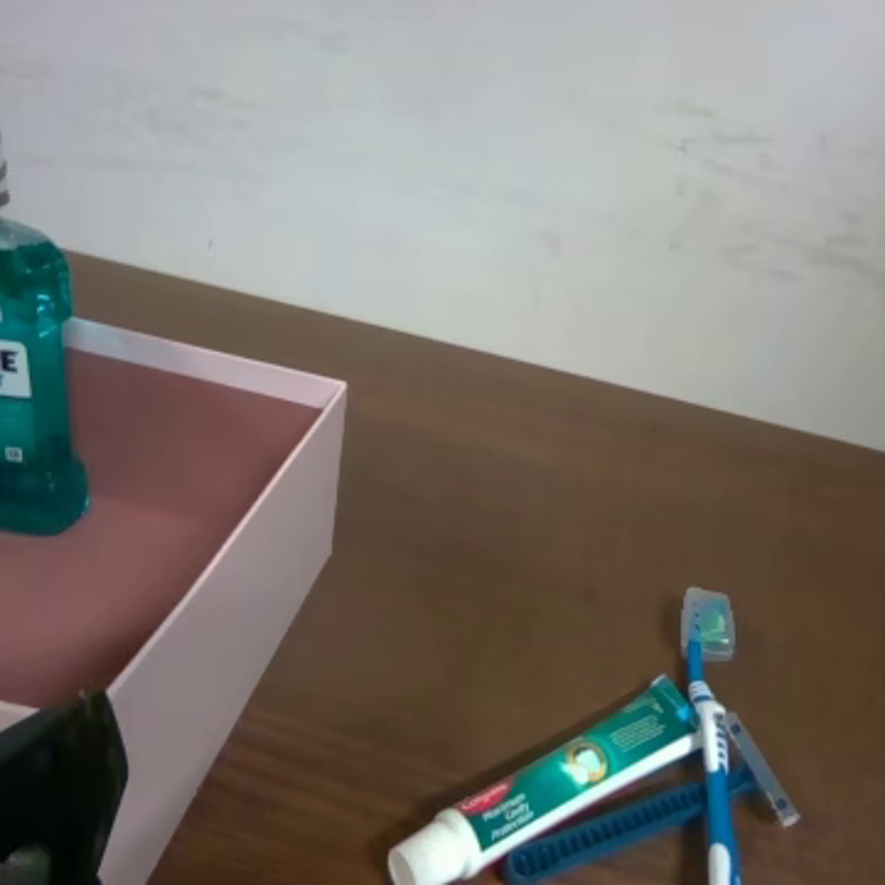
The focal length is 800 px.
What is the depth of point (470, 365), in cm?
61.9
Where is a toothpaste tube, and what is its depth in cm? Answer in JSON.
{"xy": [645, 738], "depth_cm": 30.7}
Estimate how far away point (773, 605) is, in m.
0.421
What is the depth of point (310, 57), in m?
0.564
